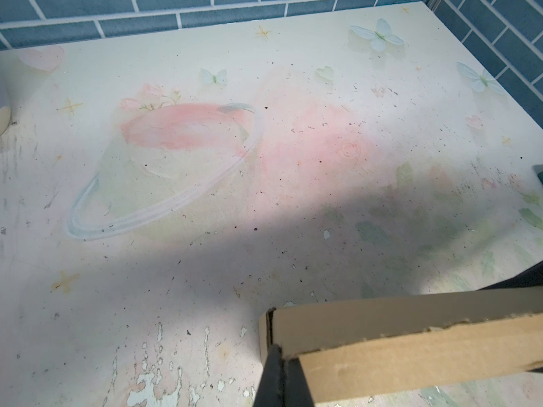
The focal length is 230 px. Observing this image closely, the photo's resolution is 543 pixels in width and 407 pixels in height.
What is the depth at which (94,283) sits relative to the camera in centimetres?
24.1

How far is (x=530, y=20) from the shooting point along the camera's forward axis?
1.628ft

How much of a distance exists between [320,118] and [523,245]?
0.365 m

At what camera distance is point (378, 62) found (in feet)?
1.546

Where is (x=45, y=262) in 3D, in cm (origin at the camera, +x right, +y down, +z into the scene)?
(-23.5, 5.7, 24.4)

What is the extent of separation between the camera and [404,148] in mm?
382

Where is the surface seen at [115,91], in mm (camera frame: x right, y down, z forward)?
(-221, -148, 349)

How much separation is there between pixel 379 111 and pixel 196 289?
39.8cm

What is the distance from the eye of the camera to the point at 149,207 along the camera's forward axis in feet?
0.926

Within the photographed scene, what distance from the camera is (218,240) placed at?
0.903ft

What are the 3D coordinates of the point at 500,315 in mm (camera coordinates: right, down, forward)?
(124, 56, 114)

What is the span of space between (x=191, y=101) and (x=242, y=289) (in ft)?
0.884

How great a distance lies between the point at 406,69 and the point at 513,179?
276 millimetres

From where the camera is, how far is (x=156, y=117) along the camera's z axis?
1.113 feet

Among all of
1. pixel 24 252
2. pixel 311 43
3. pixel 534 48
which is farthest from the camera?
pixel 534 48

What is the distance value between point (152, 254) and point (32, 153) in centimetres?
19.3

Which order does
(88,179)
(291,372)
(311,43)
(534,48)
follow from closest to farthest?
(291,372)
(88,179)
(311,43)
(534,48)

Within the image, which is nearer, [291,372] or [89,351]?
[291,372]

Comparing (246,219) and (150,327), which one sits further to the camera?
(246,219)

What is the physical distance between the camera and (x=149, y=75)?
0.370m

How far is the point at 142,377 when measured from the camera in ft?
0.694

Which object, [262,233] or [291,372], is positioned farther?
[262,233]

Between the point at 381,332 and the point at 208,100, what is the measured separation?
363mm
